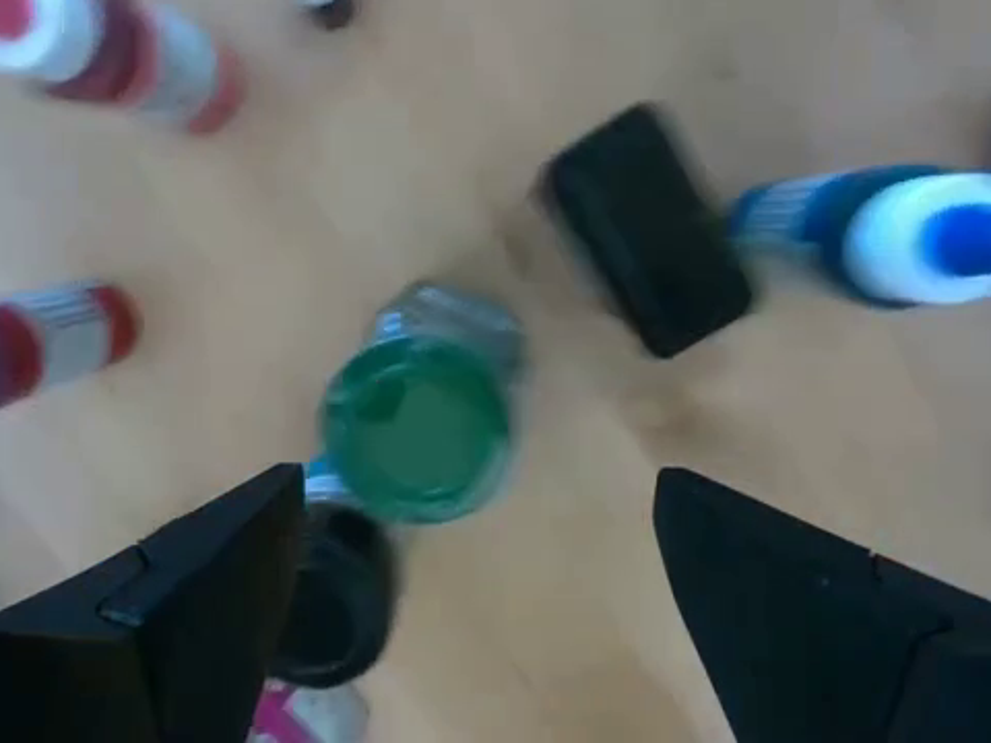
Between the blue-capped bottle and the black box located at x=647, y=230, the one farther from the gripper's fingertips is the blue-capped bottle.
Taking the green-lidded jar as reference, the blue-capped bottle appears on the right side in the photo.
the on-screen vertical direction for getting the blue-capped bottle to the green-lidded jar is down
